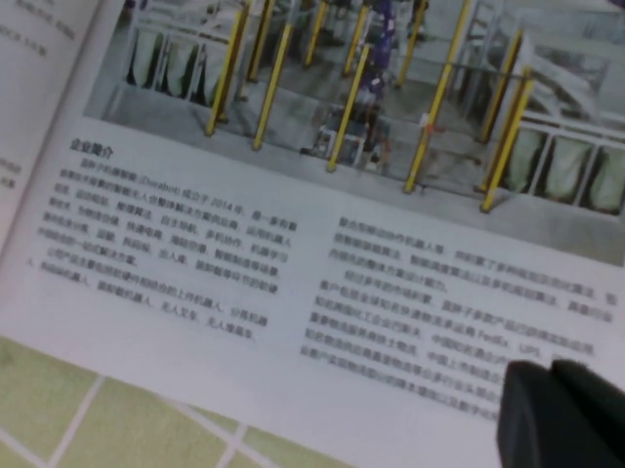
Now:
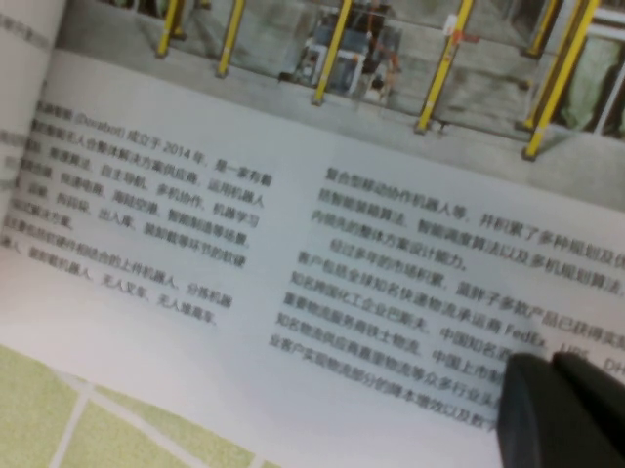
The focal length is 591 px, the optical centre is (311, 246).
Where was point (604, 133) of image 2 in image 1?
[534, 194]
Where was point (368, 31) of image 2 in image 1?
[366, 123]
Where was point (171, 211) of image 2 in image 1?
[217, 250]
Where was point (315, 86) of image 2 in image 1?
[328, 158]
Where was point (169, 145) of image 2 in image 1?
[215, 200]
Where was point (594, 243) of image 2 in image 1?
[534, 270]
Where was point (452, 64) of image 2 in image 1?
[427, 147]
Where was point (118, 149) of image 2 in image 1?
[175, 203]
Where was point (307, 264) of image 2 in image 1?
[327, 290]
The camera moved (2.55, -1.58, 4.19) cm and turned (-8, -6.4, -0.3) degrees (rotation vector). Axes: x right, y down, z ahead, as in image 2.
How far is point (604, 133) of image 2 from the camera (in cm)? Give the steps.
Same point in image 1: (534, 194)
Lens distortion: small
Without the rotation = (534, 194) rotated by (8, 6.4, 0.3) degrees = (620, 106)
Shift in y = 106 - 133 = -27 px
Pixels from centre = 106 - 246 = -140 px
Depth = (focal length · move down - pixels from centre · move ahead) / shift = (591 · (-1.58) - (-140) · 4.19) / (-27) = (-933.78 - (-586.6)) / (-27) = -347.18 / (-27) = 12.9 cm
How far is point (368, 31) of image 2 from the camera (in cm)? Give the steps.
Same point in image 1: (366, 123)
Lens distortion: small
Without the rotation = (366, 123) rotated by (8, 6.4, 0.3) degrees = (438, 31)
Shift in x = 438 - 368 = 70 px
Pixels from centre = 438 - 311 = 127 px
Depth = (focal length · move right - pixels from centre · move ahead) / shift = (591 · 2.55 - 127 · 4.19) / 70 = (1507.05 - 532.13) / 70 = 974.92 / 70 = 13.9 cm
